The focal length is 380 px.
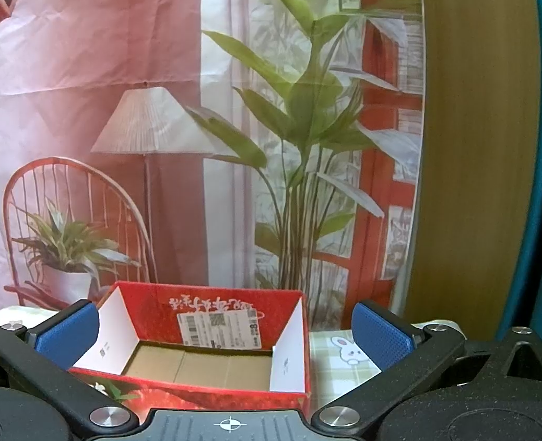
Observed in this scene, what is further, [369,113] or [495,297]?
[495,297]

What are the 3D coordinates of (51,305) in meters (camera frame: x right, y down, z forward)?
(-0.515, 0.209, 0.809)

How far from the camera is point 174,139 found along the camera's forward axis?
661mm

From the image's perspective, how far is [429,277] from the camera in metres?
0.73

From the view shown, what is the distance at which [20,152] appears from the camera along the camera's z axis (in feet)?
2.32

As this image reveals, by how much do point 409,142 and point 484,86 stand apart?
0.20 metres

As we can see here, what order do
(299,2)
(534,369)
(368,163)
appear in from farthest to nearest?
(368,163)
(299,2)
(534,369)

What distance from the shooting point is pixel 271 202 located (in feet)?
2.33

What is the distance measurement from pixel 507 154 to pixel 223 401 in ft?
2.12

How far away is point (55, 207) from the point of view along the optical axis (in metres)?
0.73

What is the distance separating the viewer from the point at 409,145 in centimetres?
63.4

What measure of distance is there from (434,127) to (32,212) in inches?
32.83

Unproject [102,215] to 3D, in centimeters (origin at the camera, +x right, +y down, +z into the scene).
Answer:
(-33.1, -0.9, 71.8)

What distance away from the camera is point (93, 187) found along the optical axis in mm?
701

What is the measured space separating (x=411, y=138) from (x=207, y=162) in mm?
359

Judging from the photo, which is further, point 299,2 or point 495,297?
point 495,297

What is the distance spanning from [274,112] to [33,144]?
0.50 metres

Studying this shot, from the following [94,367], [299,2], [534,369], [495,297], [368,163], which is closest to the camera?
[534,369]

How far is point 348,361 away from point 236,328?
0.635 feet

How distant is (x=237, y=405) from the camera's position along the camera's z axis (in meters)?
0.38

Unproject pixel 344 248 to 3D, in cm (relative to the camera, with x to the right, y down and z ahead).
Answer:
(13.8, 5.2, 72.4)

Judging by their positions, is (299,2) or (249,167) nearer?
(299,2)

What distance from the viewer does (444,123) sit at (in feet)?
2.11
